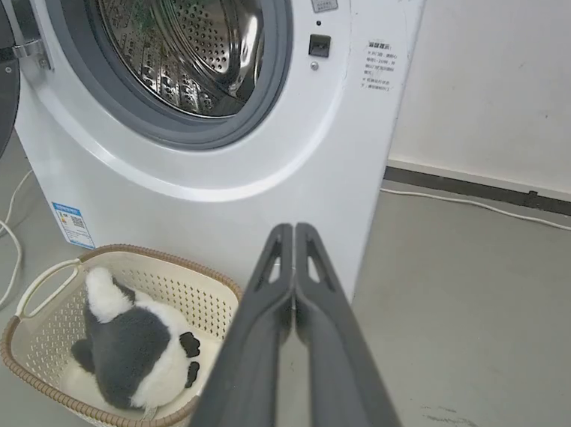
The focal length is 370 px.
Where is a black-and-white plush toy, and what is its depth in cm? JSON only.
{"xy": [139, 350], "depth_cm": 50.2}
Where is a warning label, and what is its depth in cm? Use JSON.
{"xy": [382, 58], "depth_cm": 36.8}
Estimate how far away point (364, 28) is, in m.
0.36
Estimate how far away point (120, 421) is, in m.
0.40
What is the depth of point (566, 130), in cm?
84.1
